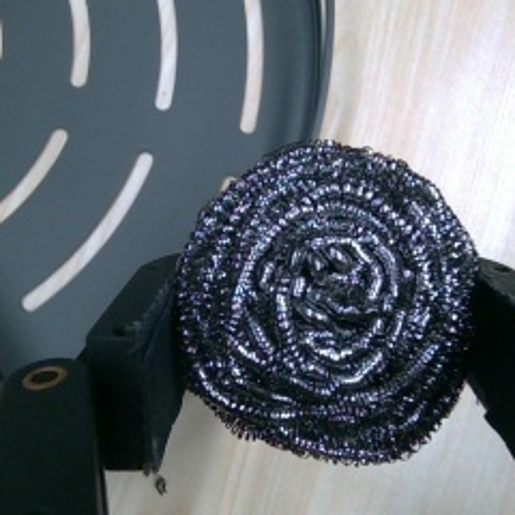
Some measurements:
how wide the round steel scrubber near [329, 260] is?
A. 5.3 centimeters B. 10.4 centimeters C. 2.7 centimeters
A

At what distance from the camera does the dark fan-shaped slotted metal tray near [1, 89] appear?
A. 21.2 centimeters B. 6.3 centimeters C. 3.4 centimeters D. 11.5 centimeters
A

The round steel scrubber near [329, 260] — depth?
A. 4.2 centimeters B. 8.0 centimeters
B

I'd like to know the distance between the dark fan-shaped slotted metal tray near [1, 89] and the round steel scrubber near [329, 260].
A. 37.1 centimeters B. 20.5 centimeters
B

